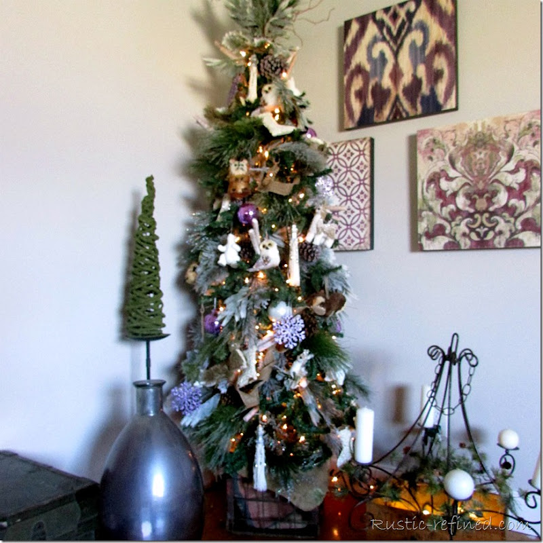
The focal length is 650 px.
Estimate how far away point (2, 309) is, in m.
1.585
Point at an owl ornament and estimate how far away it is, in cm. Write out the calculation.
Position in the image: (239, 178)
Edges: (238, 160), (239, 199)
Size in the image = √((239 - 238)² + (199 - 160)²) = 39 px
Real size ≈ 10.8 cm
Distance from the camera = focal length · real size / size in the image = 650 · 10.8 / 39 = 180.0 cm
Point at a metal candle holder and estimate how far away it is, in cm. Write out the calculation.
Position in the image: (430, 451)
Edges: (365, 526), (477, 359)
Size in the image = √((477 - 365)² + (526 - 359)²) = 201 px
Real size ≈ 57.7 cm
Distance from the camera = focal length · real size / size in the image = 650 · 57.7 / 201 = 186.6 cm
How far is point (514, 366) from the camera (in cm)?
195.5
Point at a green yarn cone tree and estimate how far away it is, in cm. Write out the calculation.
Position in the image: (144, 279)
Edges: (147, 177), (147, 378)
Size in the image = 378 - 177 = 201 px
Real size ≈ 51.5 cm
Distance from the camera = focal length · real size / size in the image = 650 · 51.5 / 201 = 166.5 cm
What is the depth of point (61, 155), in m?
1.710
